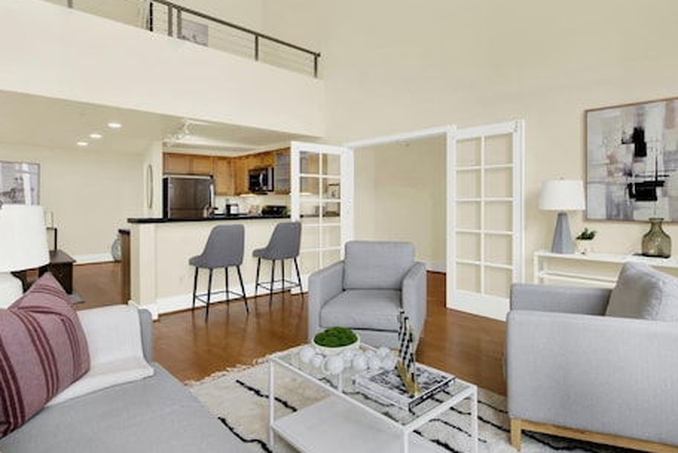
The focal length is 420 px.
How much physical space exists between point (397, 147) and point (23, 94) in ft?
15.8

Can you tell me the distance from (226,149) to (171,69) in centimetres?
301

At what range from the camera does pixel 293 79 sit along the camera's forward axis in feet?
18.3

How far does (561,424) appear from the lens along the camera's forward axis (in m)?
1.82

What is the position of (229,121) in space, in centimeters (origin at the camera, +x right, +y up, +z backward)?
(-126, 125, -498)

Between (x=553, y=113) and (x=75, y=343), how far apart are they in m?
3.75

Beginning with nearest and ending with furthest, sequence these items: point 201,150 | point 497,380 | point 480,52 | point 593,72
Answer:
point 497,380, point 593,72, point 480,52, point 201,150

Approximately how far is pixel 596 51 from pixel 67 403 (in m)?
4.09

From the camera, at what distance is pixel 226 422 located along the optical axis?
2.29m

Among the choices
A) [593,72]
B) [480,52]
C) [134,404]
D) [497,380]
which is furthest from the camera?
[480,52]

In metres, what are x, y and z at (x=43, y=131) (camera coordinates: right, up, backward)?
(-3.90, 1.29, -5.87)

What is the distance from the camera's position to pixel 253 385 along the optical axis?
2705 millimetres

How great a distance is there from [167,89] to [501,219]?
3.69 m

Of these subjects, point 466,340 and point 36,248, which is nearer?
point 36,248

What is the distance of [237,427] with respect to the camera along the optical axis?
2.25 metres

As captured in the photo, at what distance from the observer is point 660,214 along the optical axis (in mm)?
2978

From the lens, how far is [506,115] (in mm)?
3888

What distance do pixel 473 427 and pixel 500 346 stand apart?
1.80m

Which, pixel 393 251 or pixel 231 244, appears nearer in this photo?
pixel 393 251

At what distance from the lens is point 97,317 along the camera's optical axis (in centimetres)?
198

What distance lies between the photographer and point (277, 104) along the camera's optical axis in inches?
214

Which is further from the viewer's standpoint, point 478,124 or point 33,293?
point 478,124

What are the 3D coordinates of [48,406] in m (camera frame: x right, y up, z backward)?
(-0.98, -0.61, -1.56)
